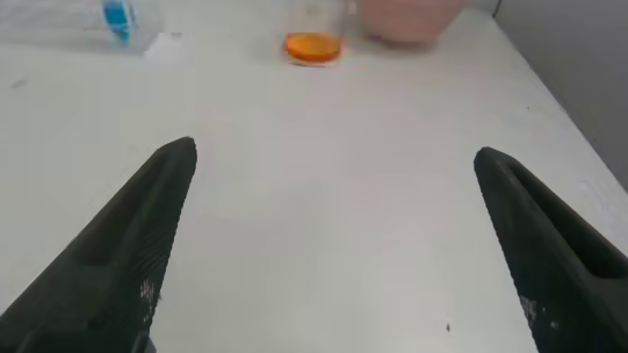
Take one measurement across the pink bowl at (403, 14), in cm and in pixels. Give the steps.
True span ≈ 12.9 cm
Edges: (358, 4), (466, 4)
Span in the image = 466 − 358 = 108 px
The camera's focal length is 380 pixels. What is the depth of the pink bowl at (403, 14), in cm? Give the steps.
Depth = focal length × true span ÷ span in the image = 380 × 12.9 ÷ 108 = 45.4 cm
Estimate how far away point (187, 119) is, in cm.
36.1
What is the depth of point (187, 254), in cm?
25.2
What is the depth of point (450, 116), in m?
0.392
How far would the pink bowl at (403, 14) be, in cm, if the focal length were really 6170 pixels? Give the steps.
Depth = focal length × true span ÷ span in the image = 6170 × 12.9 ÷ 108 = 737.0 cm
